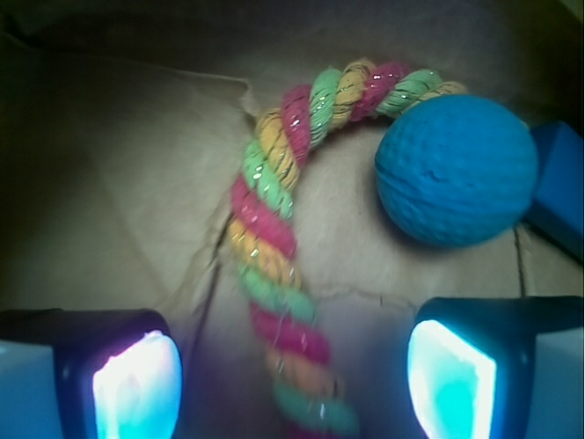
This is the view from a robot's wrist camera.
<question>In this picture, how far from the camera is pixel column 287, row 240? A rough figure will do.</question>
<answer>8cm</answer>
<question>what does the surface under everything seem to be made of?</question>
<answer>brown cardboard or paper</answer>
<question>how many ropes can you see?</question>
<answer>there is one rope.</answer>
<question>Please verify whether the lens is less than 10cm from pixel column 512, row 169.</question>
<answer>yes</answer>
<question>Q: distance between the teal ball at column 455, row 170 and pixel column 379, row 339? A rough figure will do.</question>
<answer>5cm</answer>
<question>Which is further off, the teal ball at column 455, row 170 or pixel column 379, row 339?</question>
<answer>pixel column 379, row 339</answer>
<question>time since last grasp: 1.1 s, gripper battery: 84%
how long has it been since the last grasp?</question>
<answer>1.1 s</answer>
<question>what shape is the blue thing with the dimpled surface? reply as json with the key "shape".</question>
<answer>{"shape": "sphere"}</answer>
